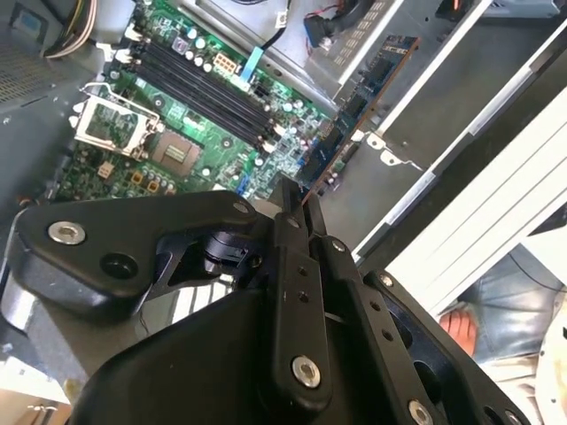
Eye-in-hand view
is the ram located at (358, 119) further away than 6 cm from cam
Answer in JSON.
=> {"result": true}
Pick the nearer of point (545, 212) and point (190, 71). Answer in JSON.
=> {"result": "point (190, 71)"}
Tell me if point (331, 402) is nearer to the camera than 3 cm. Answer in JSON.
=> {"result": false}
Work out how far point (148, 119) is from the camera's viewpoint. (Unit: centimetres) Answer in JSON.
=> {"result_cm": 33.7}
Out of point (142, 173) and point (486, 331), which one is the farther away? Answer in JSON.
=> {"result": "point (486, 331)"}
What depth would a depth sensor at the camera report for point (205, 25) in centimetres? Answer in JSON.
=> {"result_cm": 31.4}
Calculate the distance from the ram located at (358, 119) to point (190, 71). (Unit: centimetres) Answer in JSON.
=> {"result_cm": 23.2}
